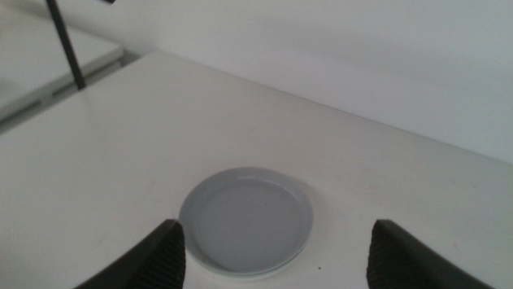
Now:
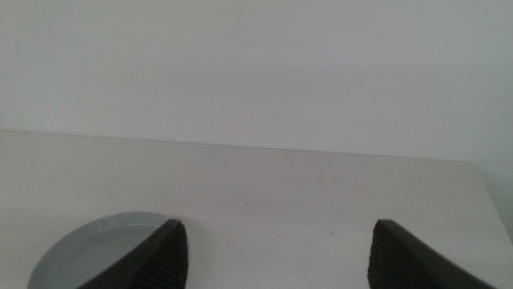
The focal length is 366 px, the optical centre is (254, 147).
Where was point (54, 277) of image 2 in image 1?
[198, 209]
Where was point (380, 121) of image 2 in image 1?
out of view
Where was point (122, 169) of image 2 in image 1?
[259, 117]
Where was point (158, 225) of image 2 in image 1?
[288, 189]
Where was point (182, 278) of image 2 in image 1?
on the gripper
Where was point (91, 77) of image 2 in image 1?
[247, 20]
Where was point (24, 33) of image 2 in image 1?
out of view
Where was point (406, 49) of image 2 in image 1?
out of view
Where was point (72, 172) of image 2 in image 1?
[217, 109]
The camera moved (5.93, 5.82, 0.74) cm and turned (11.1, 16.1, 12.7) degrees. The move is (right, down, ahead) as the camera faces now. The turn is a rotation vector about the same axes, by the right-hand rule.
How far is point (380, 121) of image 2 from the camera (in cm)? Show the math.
Same point in image 1: out of view, so can't triangulate
Depth by eye ≈ 64.1 cm
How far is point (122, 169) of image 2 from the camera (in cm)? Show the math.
Same point in image 1: (259, 117)
Lens distortion: small
Without the rotation = (259, 117) rotated by (-11.1, -16.1, -12.7) degrees = (155, 200)
Parallax in x = 155 - 122 = 33 px
Pixels from centre = 155 - 254 = -99 px
Depth = (focal length × move right - pixels from centre × move ahead) / parallax = (366 × 5.93 - (-99) × 0.74) / 33 = (2170.38 - (-73.26)) / 33 = 2243.64 / 33 = 68.0 cm
